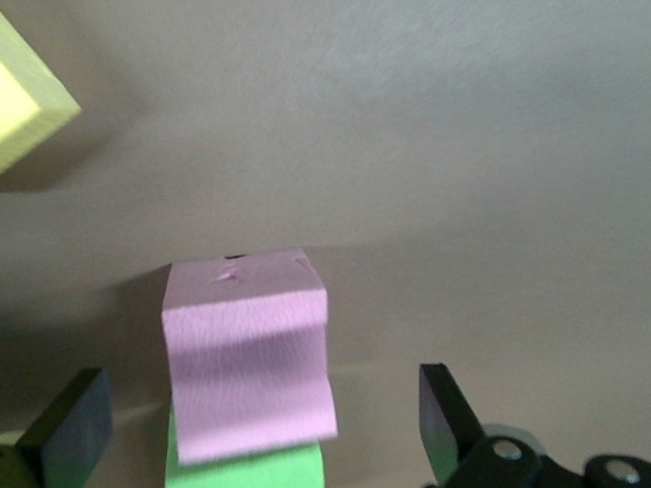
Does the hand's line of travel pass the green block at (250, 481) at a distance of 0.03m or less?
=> nope
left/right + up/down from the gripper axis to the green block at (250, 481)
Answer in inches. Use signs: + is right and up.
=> [-0.3, -2.2]
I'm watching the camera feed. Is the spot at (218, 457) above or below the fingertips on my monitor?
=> below
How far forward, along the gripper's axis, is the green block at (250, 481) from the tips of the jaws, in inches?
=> 1.1
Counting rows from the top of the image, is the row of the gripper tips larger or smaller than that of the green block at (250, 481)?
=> smaller
